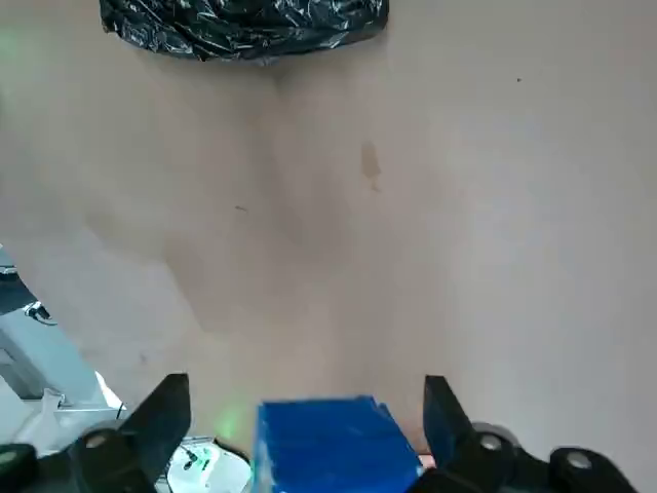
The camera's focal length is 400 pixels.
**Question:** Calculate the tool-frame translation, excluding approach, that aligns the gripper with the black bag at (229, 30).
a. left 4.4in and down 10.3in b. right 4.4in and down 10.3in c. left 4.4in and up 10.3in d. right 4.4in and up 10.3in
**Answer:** c. left 4.4in and up 10.3in

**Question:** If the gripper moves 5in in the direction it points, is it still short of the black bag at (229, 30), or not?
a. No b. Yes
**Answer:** b. Yes

